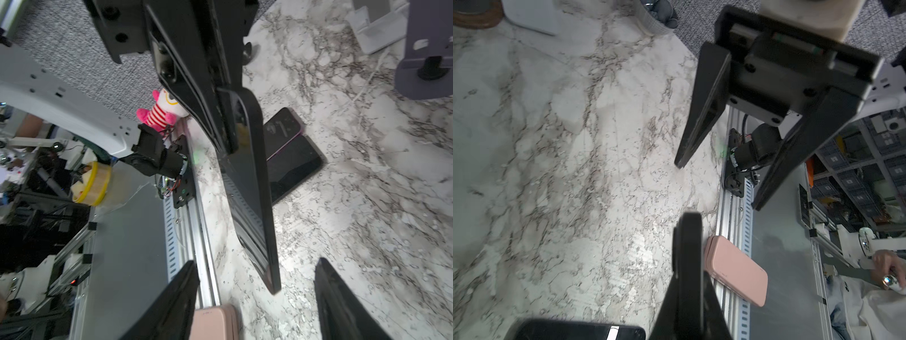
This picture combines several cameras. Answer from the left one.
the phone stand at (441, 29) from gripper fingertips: 29.1 centimetres
